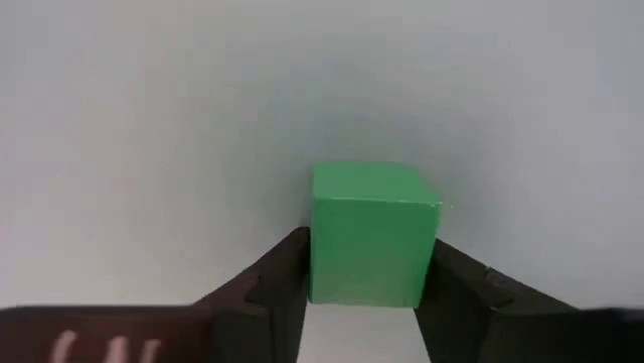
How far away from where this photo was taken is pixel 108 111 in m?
0.09

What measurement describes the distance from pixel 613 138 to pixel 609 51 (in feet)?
0.09

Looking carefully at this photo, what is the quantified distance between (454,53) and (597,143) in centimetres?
5.7

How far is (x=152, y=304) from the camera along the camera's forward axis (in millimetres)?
112

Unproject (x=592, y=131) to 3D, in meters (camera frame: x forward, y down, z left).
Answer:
(0.101, -0.016, -0.085)

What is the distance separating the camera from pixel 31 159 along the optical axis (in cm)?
9.5

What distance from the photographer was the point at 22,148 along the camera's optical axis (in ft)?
0.31

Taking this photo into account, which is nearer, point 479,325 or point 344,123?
point 479,325

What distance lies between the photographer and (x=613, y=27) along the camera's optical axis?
0.304 ft

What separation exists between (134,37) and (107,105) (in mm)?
21

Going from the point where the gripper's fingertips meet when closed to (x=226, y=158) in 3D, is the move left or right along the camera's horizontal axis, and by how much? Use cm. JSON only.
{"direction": "left", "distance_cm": 4.0}

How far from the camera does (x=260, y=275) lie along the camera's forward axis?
6.9cm

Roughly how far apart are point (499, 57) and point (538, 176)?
0.04m

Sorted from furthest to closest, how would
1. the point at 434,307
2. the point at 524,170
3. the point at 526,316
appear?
1. the point at 524,170
2. the point at 434,307
3. the point at 526,316

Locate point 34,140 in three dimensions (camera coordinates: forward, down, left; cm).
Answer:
(9.3, -1.2, 8.4)

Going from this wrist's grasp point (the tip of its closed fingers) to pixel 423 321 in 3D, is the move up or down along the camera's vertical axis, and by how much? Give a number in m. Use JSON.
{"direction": "down", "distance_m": 0.018}

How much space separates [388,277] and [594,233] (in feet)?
0.27

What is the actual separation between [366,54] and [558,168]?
7.3 cm

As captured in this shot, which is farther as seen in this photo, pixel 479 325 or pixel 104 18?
pixel 104 18

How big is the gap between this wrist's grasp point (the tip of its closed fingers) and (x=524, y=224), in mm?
58

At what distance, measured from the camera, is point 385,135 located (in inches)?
3.88

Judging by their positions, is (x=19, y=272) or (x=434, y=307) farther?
(x=19, y=272)

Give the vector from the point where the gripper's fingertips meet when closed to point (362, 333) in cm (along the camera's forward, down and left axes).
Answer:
(1.1, 3.7, -0.4)

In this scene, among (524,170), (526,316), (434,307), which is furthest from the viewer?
(524,170)

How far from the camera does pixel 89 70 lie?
0.09 m

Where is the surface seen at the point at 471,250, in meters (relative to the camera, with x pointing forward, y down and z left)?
(0.111, 0.023, -0.051)

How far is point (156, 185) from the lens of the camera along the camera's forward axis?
9.9 cm
